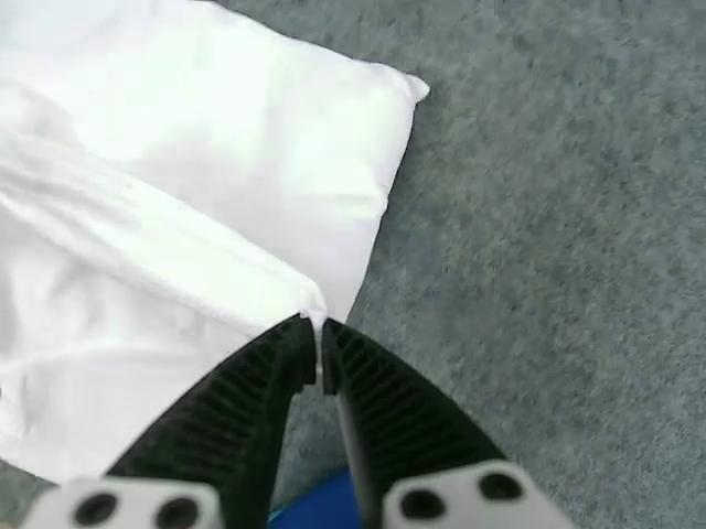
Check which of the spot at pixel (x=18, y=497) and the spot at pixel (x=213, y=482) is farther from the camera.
the spot at pixel (x=18, y=497)

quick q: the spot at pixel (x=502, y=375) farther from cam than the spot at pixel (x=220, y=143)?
yep

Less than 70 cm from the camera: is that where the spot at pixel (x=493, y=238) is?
yep

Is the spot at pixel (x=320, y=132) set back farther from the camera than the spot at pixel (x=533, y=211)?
nope

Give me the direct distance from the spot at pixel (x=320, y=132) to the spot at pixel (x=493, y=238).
11.4 cm

